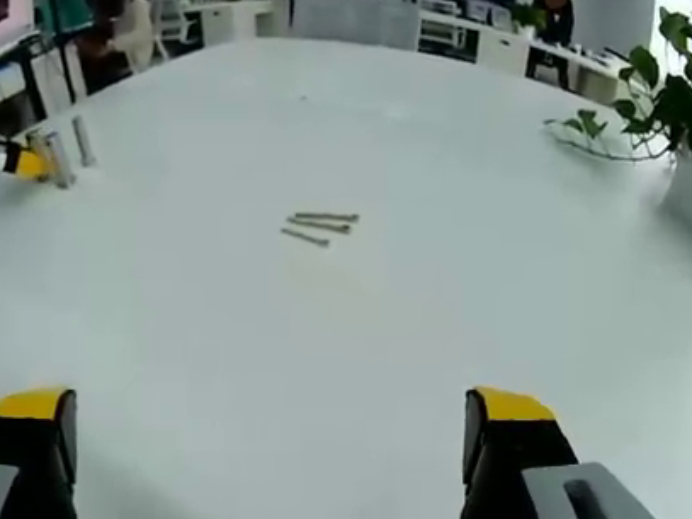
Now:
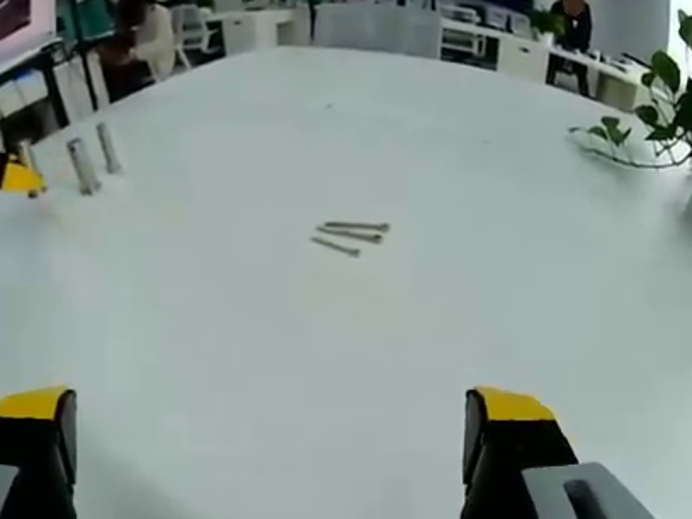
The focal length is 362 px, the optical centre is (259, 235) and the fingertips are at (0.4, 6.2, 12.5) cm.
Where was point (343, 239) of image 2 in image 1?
[313, 230]
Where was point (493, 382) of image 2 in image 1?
[490, 381]
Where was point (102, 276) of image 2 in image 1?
[82, 269]
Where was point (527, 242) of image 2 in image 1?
[502, 235]
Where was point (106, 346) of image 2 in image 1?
[88, 339]
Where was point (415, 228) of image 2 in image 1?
[391, 221]
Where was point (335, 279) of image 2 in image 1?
[313, 273]
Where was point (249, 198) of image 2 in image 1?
[223, 190]
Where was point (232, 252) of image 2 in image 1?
[206, 244]
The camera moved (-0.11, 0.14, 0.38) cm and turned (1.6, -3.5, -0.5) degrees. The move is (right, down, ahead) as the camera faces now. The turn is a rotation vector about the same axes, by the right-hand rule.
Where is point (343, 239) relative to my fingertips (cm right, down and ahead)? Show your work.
Match in image 1: (313, 230)
Lens distortion: small
Without the rotation = (313, 230) rotated by (-1.6, 3.5, 0.5) degrees = (336, 241)
Disparity in x = 336 − 343 = -7 px, too small to triangulate
Depth ≈ 27.5 cm
Right of the camera ≈ 6.5 cm
Down from the camera ≈ 0.4 cm
Offset = (right, down, depth) − fingertips = (6.5, 0.4, 27.5) − (0.4, 6.2, 12.5) = (6.1, -5.8, 15.0) cm
Between the fingers? no
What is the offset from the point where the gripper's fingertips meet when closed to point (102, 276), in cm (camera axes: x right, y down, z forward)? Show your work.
Match in image 1: (82, 269)
Lens distortion: too large to triangulate
Depth ≈ 26.8 cm
Right of the camera ≈ -12.4 cm
Down from the camera ≈ 3.3 cm
Offset = (right, down, depth) − fingertips = (-12.4, 3.3, 26.8) − (0.4, 6.2, 12.5) = (-12.8, -2.9, 14.3) cm
Between the fingers? no
